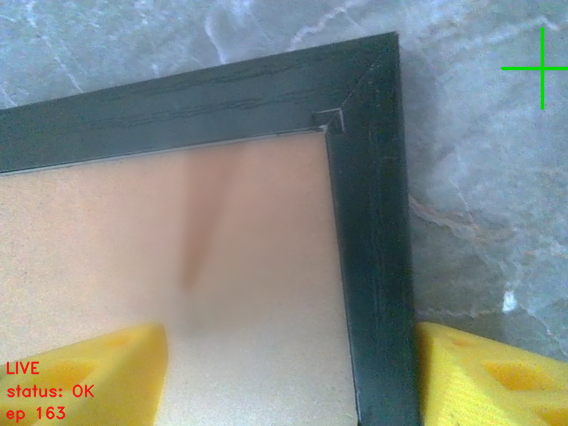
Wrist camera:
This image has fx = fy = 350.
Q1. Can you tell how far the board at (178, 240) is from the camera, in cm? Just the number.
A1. 10.3

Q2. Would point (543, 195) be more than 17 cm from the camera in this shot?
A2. nope

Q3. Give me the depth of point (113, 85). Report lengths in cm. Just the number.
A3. 9.3

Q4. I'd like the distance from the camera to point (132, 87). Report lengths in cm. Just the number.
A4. 9.0

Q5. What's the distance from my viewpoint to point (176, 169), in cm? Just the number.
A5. 9.7

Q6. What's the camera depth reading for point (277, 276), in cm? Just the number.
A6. 9.8

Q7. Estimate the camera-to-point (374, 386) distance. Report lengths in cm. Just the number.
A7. 8.9

